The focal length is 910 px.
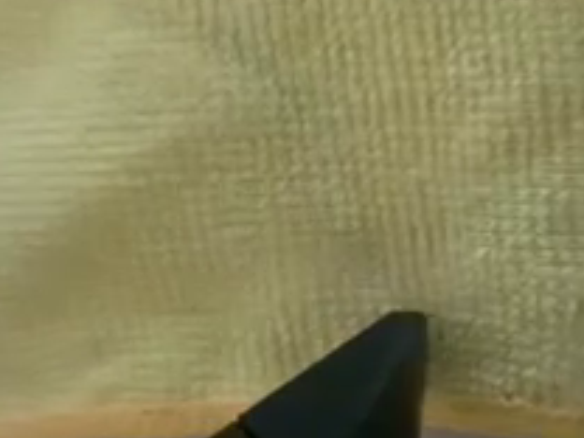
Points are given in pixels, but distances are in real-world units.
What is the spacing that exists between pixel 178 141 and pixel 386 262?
2.9 cm

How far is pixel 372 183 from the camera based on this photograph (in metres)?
0.111

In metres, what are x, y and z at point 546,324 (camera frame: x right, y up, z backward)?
(0.030, -0.013, -0.105)

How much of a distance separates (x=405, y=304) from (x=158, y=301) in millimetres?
33

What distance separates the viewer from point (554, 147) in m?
0.102

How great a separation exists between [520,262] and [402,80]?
2.6 cm

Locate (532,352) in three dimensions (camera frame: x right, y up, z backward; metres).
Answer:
(0.029, -0.016, -0.107)

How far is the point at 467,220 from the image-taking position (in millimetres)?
107

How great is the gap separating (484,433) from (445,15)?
2.06 inches

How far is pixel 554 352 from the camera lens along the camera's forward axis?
0.106m

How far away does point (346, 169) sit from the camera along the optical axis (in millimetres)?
112

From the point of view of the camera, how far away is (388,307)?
113mm

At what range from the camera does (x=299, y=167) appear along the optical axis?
11.4cm

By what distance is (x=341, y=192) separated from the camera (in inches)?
4.45

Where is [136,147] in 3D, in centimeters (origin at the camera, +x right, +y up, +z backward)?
(-1.8, 0.9, -11.9)

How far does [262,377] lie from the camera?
0.394ft
